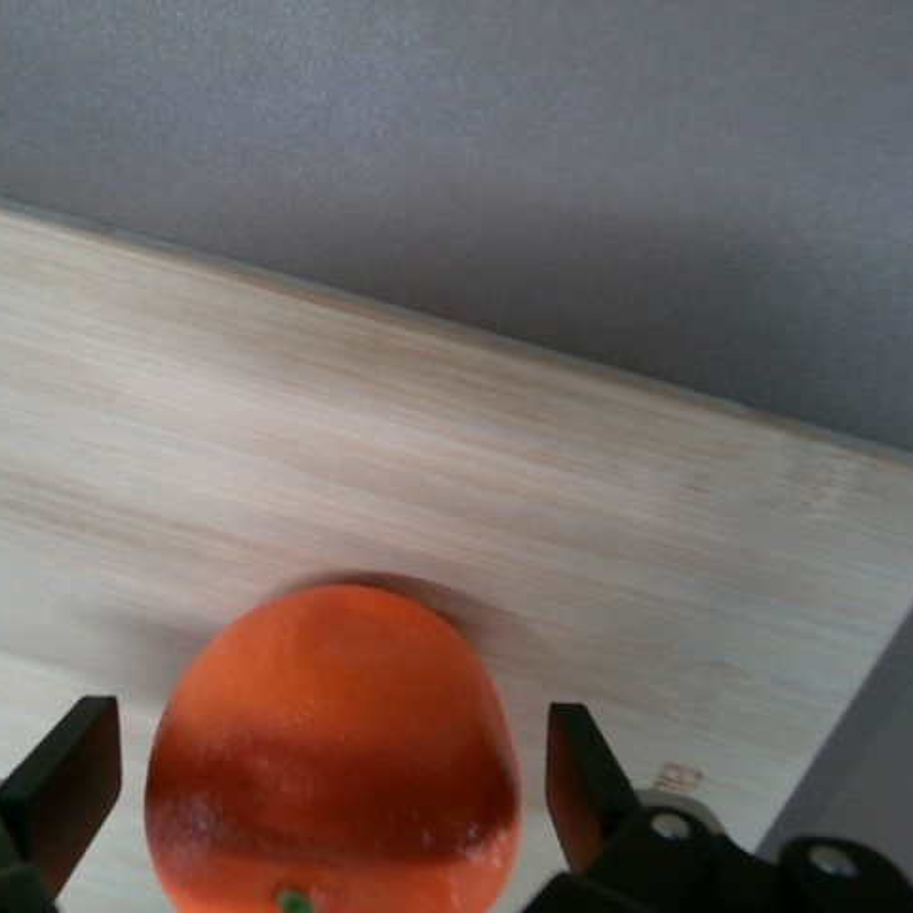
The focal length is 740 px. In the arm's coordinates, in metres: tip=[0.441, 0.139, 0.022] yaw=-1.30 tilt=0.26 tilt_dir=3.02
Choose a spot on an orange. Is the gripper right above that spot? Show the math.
Orange: at (333, 771)
Where the gripper would land: (334, 743)
Error right in the picture ≈ 0.006 m
Error up in the picture ≈ 0.022 m (measured parallel to the ground, though from here the point appears below the landing spot)
Picture right, in the arm's axes = (cos(yaw), sin(yaw)) = (cos(-1.30), sin(-1.30)) = (0.267, -0.964)
Picture up, in the arm's axes = (-sin(yaw), cos(yaw)) = (0.964, 0.267)
Move = error right × picture right + error up × picture up = 0.006 × (0.267, -0.964) + 0.022 × (0.964, 0.267) = (0.023, 0.000) m
Target = tip + move = (0.441, 0.139) + (0.023, 0.000) = (0.464, 0.139) m
Distance to move = √(0.023² + 0.000²) = 0.023 m
Lined up (within 0.02 m)? 0.023 ≥ 0.02, so no
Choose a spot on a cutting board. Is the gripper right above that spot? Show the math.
Cutting board: at (63, 442)
Where the gripper would land: (334, 743)
Error right in the picture ≈ -0.060 m
Error up in the picture ≈ 0.065 m
Picture right, in the arm's axes = (cos(yaw), sin(yaw)) = (cos(-1.30), sin(-1.30)) = (0.267, -0.964)
Picture up, in the arm's axes = (-sin(yaw), cos(yaw)) = (0.964, 0.267)
Move = error right × picture right + error up × picture up = -0.060 × (0.267, -0.964) + 0.065 × (0.964, 0.267) = (0.047, 0.075) m
Target = tip + move = (0.441, 0.139) + (0.047, 0.075) = (0.488, 0.214) m
Distance to move = √(0.047² + 0.075²) = 0.089 m
Lined up (within 0.02 m)? 0.089 ≥ 0.02, so no
